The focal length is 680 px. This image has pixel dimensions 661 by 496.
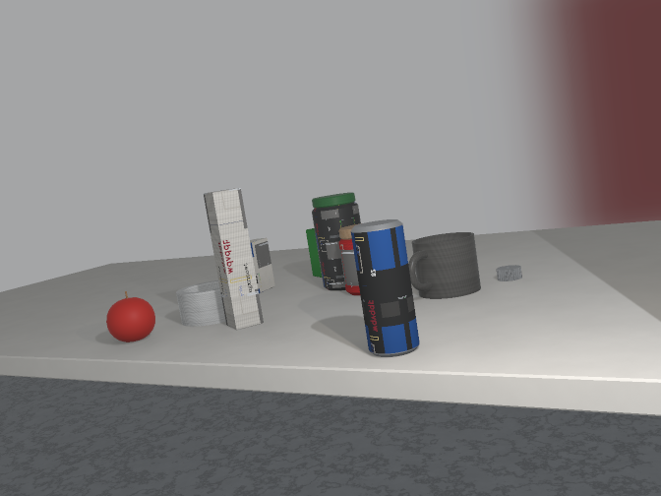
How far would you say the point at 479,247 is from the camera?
4.232 feet

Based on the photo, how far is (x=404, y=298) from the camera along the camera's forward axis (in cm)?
67.5

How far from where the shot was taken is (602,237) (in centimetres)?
118.7

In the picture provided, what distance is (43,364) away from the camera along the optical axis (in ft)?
3.04

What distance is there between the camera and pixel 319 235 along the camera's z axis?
1.07 metres

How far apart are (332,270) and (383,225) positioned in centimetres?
40.9

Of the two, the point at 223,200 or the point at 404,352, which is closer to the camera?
the point at 404,352

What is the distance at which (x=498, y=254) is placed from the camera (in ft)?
3.88

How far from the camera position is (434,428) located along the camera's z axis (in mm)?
2274

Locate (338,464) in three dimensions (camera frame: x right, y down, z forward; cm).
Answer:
(2.6, 67.5, 211.8)

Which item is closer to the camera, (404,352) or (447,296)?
(404,352)

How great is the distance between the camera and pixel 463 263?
900 millimetres

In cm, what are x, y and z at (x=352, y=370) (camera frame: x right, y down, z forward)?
(2.2, 12.0, 66.3)

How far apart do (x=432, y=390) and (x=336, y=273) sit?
0.46 meters

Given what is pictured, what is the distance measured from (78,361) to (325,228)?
408 mm

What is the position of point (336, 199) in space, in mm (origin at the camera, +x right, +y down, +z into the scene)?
(10, -76, 1052)

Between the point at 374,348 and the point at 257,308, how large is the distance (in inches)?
10.86

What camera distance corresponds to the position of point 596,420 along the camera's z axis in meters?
2.14

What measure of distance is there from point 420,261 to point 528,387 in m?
0.36

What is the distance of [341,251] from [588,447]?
4.396 feet
